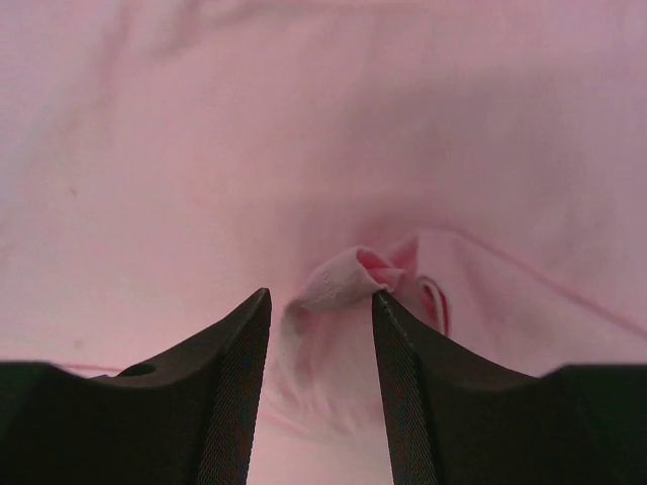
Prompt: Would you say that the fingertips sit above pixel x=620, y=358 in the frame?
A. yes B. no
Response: A.

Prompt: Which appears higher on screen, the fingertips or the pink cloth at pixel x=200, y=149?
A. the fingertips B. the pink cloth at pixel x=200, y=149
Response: B.

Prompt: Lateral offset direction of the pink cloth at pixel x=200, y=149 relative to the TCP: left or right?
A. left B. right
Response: A.

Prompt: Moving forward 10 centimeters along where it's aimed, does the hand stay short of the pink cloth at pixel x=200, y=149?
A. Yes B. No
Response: B.

